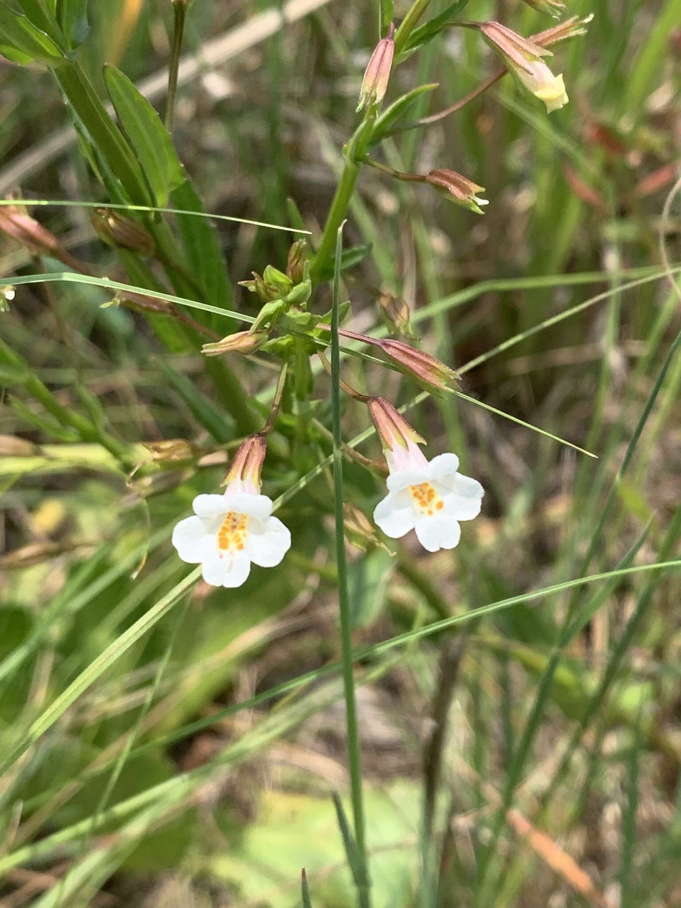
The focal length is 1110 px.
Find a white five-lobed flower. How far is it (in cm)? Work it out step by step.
Position in the image: (232, 535)
Edges: (174, 545), (285, 526)
Apparent span = √((285 - 174)² + (545 - 526)²) = 113 px
True span ≈ 1.2 cm
Depth = focal length · true span / apparent span = 1110 · 1.2 / 113 = 11.8 cm
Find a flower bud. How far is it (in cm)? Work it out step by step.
Position in the image: (526, 64)
Edges: (487, 22), (565, 104)
Apparent span = √((565 - 487)² + (104 - 22)²) = 113 px
True span ≈ 1.2 cm
Depth = focal length · true span / apparent span = 1110 · 1.2 / 113 = 11.8 cm
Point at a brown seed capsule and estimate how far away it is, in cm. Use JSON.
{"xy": [420, 364], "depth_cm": 11.8}
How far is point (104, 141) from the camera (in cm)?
11.9
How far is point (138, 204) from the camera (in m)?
0.125
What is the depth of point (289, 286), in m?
0.117
